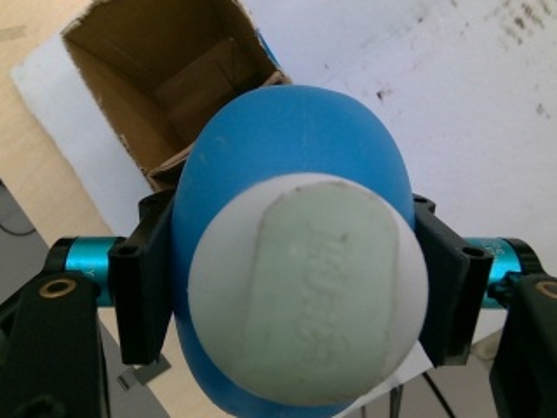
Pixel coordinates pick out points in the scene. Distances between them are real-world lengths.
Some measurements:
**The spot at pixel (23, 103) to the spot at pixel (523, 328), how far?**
18.7 inches

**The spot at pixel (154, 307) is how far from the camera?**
3.2 inches

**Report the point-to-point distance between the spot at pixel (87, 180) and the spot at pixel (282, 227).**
15.3 inches

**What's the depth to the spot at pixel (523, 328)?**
2.7 inches

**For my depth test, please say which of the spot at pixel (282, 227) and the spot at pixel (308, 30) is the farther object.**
The spot at pixel (308, 30)

